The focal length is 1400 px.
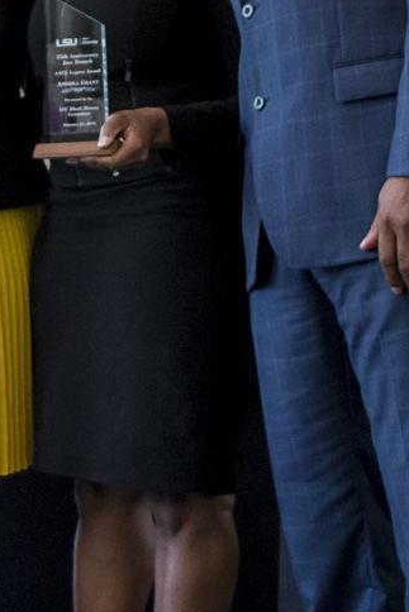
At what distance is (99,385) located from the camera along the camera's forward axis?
1.76 metres

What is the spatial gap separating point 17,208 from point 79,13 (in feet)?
1.09

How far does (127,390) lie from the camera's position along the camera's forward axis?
173 cm

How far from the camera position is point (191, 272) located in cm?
174

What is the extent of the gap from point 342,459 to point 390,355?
0.60 feet

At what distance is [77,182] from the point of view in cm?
178

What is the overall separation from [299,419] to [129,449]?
256mm

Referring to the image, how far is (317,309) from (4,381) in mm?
521

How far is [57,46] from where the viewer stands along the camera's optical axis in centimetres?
168

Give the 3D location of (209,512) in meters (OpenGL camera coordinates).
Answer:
(0.01, -0.25, -1.74)

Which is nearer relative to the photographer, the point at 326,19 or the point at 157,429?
the point at 326,19

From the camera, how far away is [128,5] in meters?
1.73

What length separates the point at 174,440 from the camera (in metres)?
1.71

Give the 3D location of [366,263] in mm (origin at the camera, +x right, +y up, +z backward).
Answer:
(165, 44, -1435)

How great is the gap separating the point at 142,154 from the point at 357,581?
0.53 meters

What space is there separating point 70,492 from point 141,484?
0.82 metres

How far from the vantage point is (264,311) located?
159 centimetres

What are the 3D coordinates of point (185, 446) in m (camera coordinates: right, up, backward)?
(-0.02, -0.17, -1.71)

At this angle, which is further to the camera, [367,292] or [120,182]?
[120,182]

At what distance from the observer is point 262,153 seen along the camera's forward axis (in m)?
1.53
